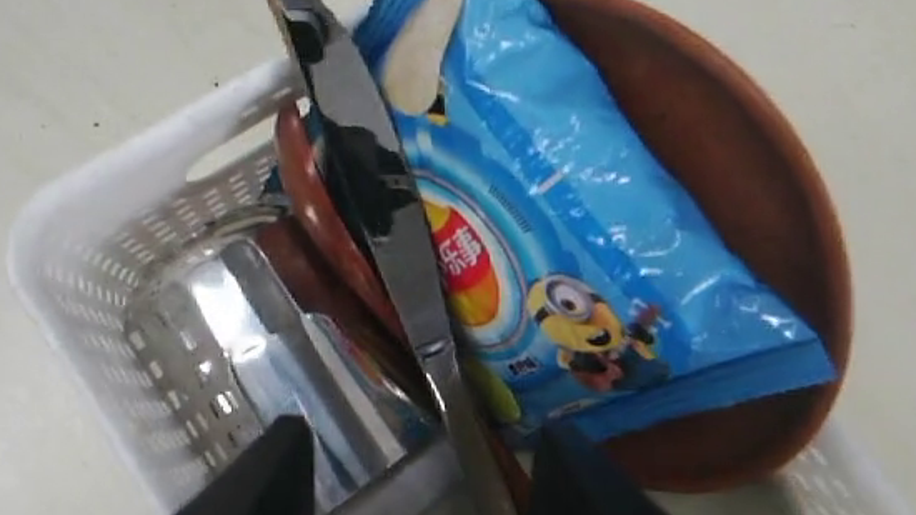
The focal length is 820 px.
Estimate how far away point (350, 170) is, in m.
0.206
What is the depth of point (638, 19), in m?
0.173
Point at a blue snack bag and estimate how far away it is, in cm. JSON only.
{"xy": [607, 312], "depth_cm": 19.1}
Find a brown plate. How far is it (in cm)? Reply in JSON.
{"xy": [706, 120], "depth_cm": 17.3}
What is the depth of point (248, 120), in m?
0.222
